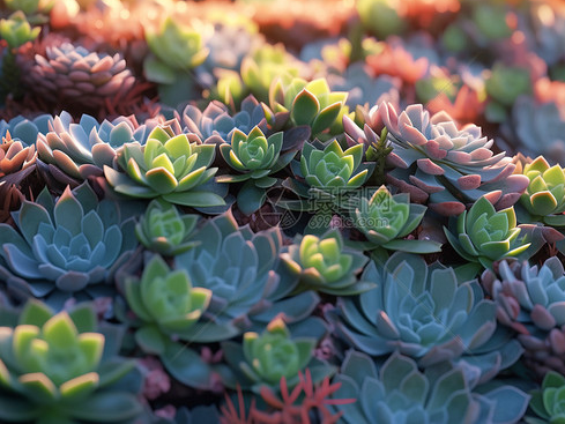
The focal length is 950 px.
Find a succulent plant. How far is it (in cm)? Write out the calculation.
Position in the image: (424, 318)
Edges: (341, 299), (519, 346)
Size in pixels = √((519 - 341)² + (346 - 299)²) = 184 px
True size ≈ 10.7 cm
Depth = focal length · true size / size in pixels = 950 · 10.7 / 184 = 55.2 cm
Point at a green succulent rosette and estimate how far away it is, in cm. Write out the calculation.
Position in the image: (169, 319)
Edges: (146, 265), (203, 388)
Size in pixels = √((203 - 146)² + (388 - 265)²) = 136 px
True size ≈ 7.3 cm
Depth = focal length · true size / size in pixels = 950 · 7.3 / 136 = 51.0 cm
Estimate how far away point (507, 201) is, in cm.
61.4
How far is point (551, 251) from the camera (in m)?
0.615
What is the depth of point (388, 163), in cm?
62.5
